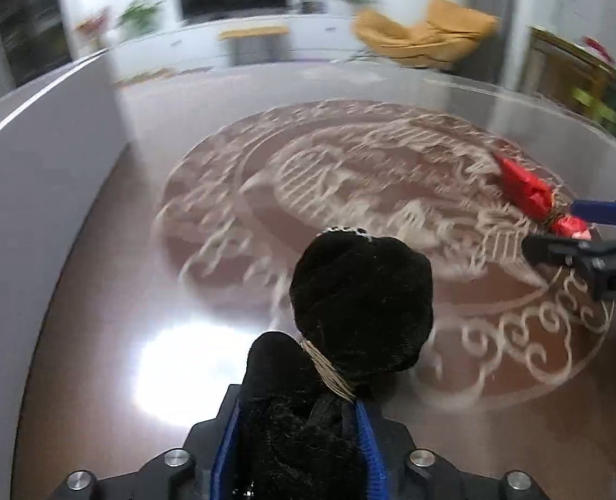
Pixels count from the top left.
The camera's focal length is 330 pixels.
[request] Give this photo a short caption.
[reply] Gripper holding a tied black pouch
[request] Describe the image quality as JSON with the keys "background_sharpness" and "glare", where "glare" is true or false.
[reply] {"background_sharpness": "blurry", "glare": true}
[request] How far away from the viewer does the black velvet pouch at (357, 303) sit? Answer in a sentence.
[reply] The scene depth at the black velvet pouch at (357, 303) is 10.6 cm.
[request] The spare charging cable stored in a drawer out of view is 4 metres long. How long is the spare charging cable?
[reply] 4 metres
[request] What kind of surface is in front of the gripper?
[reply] It is a glossy brown tabletop with a large, pale, round ornamental pattern.
